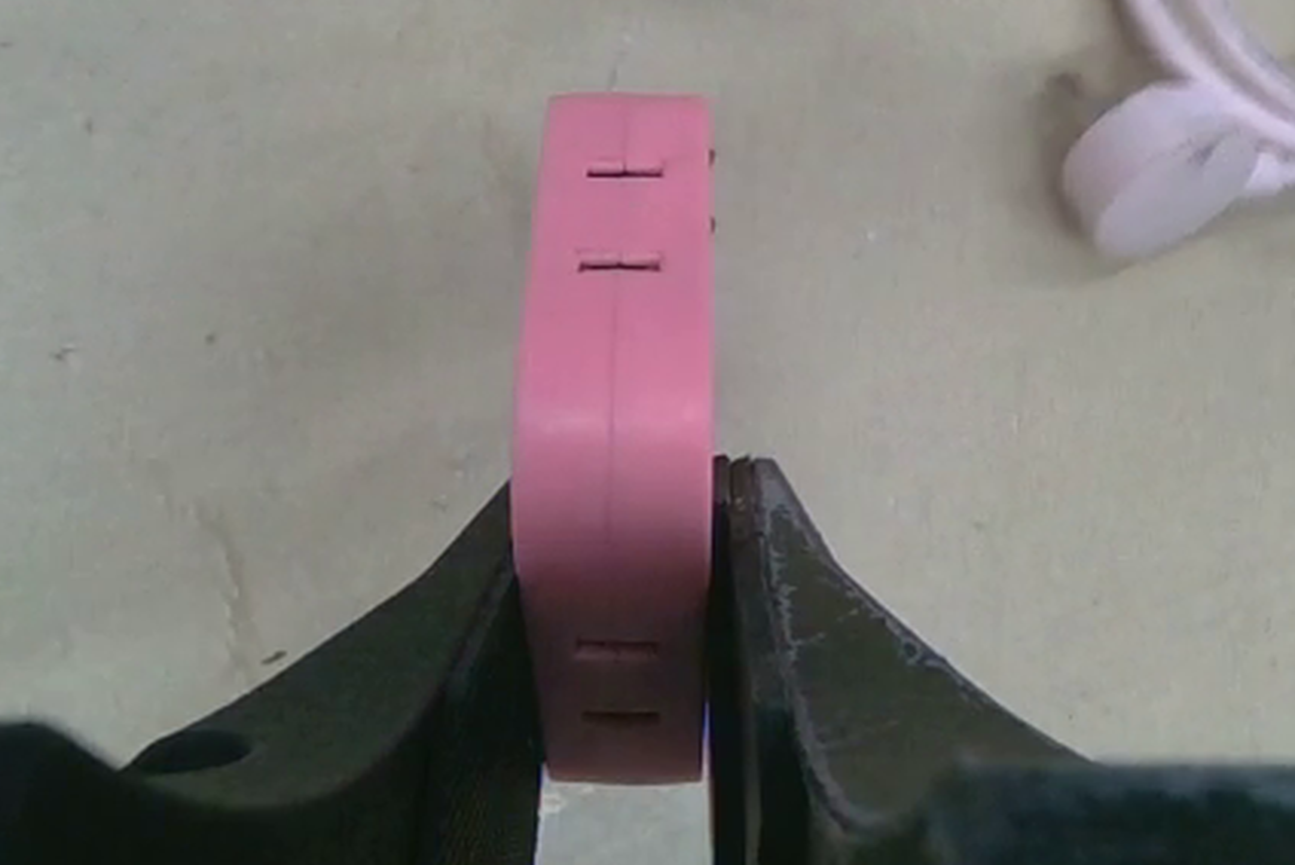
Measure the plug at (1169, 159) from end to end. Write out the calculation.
Physical size ≈ 3.5 cm
Endpoints: (1083, 231), (1224, 114)
Apparent size = √((1224 - 1083)² + (231 - 114)²) = 183 px
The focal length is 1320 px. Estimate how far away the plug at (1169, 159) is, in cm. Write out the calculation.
Distance from the camera = focal length · physical size / apparent size = 1320 · 3.5 / 183 = 25.2 cm
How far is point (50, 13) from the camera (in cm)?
20.6
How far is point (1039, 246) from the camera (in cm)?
28.0
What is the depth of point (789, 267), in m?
0.256
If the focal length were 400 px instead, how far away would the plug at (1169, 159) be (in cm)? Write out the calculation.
Distance from the camera = focal length · physical size / apparent size = 400 · 3.5 / 183 = 7.7 cm
